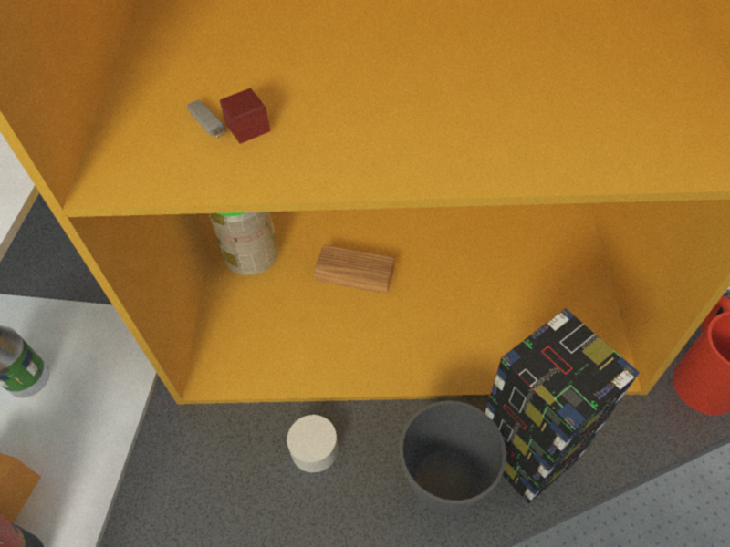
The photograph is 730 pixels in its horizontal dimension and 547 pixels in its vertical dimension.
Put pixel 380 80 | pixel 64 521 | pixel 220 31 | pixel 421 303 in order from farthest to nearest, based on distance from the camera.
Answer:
pixel 421 303, pixel 64 521, pixel 220 31, pixel 380 80

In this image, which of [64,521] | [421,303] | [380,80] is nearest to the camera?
[380,80]

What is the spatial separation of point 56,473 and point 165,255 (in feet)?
0.77

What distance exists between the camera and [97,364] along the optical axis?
0.69 meters

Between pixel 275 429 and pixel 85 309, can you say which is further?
pixel 85 309

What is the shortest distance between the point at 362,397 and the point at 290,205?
298 mm

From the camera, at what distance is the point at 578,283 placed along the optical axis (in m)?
0.73

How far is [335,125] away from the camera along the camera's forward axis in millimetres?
455

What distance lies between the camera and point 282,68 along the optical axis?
1.620ft

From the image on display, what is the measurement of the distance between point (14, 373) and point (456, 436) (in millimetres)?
432

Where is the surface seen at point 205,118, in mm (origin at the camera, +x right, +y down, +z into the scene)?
(-112, -109, 454)

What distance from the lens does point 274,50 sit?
50.7cm

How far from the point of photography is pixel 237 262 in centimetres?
72.1

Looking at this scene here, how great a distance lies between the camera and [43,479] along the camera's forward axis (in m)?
0.61

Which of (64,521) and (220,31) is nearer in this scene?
(220,31)

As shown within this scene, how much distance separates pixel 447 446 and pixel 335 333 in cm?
17.0

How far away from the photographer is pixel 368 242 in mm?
769

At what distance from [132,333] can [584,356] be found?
36.5 centimetres

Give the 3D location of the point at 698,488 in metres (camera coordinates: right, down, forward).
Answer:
(0.686, 0.442, 1.327)

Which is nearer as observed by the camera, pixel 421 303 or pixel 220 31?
pixel 220 31

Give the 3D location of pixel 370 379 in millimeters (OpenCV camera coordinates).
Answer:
(5, 110, 665)

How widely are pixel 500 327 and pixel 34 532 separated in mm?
493

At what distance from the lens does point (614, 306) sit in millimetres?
707
